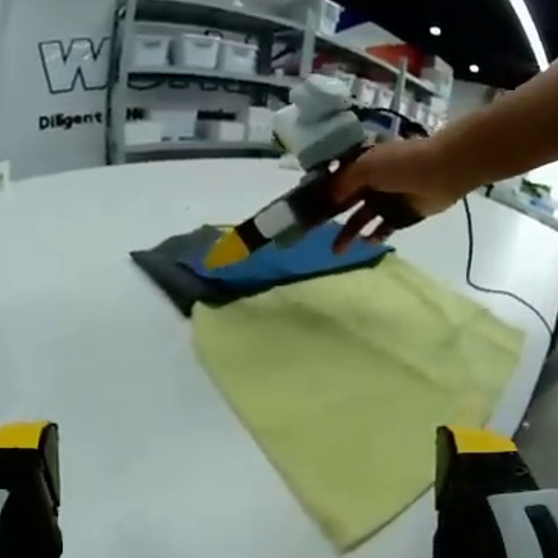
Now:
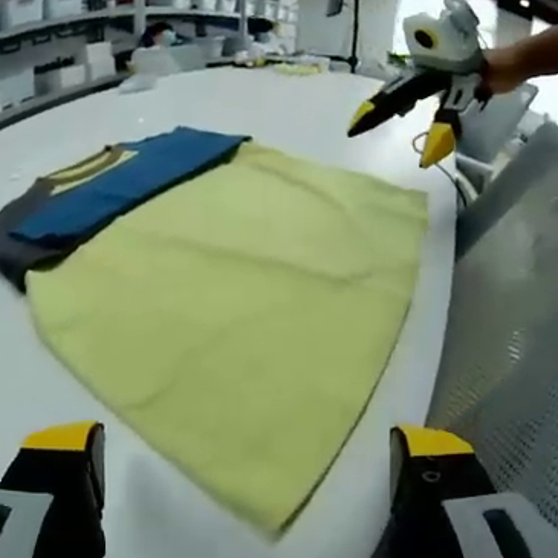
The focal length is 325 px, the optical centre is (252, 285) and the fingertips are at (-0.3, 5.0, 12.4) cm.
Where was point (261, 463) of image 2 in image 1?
[348, 497]
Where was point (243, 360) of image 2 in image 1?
[356, 423]
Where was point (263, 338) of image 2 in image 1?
[374, 412]
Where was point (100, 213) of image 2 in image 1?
[263, 277]
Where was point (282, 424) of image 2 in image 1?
[372, 475]
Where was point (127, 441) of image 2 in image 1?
[252, 452]
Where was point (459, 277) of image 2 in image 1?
[530, 412]
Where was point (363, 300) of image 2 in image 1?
[451, 406]
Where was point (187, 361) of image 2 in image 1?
[315, 412]
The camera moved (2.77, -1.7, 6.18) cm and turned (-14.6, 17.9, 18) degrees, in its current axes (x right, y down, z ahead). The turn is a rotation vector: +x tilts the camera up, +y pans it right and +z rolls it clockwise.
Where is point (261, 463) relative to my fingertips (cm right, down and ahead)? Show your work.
Same point in image 1: (348, 497)
Lens distortion: too large to triangulate
Depth by eye ≈ 13.5 cm
Right of the camera ≈ 0.4 cm
Down from the camera ≈ 8.3 cm
Offset = (right, down, depth) - fingertips = (0.4, 8.3, 13.5) - (-0.3, 5.0, 12.4) = (0.7, 3.3, 1.1) cm
Between the fingers? no
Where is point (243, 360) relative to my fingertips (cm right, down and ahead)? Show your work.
Same point in image 1: (356, 423)
Lens distortion: too large to triangulate
Depth by eye ≈ 17.7 cm
Right of the camera = (x - centre x) * depth / focal length = (243 - 252) * 17.7 / 325 = -0.5 cm
Down from the camera = (y - centre y) * depth / focal length = (360 - 285) * 17.7 / 325 = 4.1 cm
Offset = (right, down, depth) - fingertips = (-0.5, 4.1, 17.7) - (-0.3, 5.0, 12.4) = (-0.2, -0.9, 5.3) cm
Between the fingers? no
